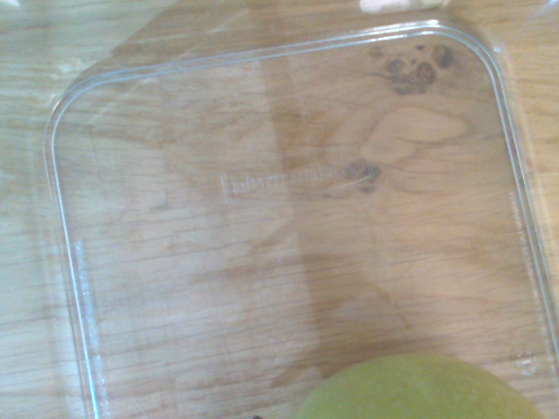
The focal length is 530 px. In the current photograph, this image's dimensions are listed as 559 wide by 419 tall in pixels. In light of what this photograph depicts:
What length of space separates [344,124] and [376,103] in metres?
0.01

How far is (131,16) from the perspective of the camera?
0.18 meters

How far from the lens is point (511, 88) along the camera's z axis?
0.18 m

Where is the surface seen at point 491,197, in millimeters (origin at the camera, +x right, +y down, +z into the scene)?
(72, -4, 181)

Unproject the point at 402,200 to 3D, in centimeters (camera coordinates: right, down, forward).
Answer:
(4.1, -0.3, 17.9)

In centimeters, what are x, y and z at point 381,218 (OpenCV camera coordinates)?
(3.4, 0.3, 17.7)

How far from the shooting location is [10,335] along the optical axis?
16.5 centimetres

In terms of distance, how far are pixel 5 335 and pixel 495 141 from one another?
17.0cm

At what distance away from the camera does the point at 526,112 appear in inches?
7.24

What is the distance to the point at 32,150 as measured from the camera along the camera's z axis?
0.558ft

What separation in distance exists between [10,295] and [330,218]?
0.10m

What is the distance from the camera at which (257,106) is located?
177mm

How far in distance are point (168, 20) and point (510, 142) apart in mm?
122

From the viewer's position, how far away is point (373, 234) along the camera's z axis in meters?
0.18

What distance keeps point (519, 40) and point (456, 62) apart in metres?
0.02

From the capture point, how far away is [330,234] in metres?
0.17

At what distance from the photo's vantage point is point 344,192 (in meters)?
0.18

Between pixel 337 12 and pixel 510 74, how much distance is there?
63mm
